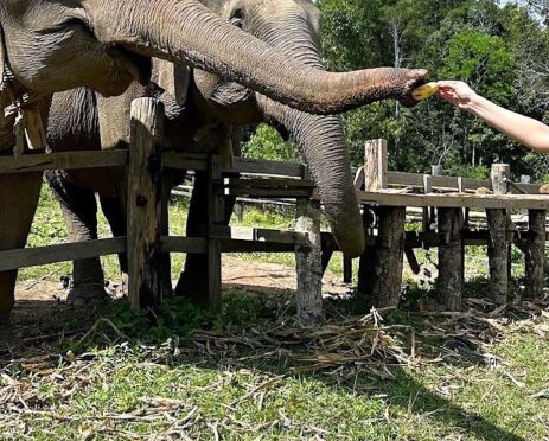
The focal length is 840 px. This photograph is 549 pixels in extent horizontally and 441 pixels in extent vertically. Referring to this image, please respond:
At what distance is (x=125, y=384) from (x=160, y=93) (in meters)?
2.44

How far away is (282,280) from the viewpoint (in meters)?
9.74

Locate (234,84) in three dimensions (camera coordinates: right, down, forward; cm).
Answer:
(-27, -93, 581)

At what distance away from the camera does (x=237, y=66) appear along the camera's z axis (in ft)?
12.6

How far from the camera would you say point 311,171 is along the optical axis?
203 inches

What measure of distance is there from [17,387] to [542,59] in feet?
83.4

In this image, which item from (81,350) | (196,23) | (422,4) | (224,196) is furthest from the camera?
(422,4)

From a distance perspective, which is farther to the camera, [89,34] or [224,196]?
[224,196]

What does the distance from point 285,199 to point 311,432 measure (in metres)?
3.20

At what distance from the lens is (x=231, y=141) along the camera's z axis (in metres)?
6.72

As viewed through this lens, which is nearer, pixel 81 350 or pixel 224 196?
pixel 81 350

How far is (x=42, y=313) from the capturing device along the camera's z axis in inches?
278

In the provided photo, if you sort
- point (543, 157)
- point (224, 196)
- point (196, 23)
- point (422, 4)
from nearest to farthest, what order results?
point (196, 23) < point (224, 196) < point (543, 157) < point (422, 4)

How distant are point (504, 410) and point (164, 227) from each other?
252 centimetres

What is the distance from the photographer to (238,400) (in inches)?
171

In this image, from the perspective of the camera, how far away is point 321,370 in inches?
197

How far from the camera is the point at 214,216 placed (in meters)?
6.24

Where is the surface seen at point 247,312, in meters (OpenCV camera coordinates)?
(-0.19, 0.66, 6.10)

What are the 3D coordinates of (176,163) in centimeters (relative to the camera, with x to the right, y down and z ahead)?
(-69, -40, 599)

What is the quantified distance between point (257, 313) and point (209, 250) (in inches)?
22.9

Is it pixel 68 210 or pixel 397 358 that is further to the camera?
pixel 68 210

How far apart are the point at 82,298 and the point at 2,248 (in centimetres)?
209

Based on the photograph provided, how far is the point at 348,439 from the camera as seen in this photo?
410 centimetres
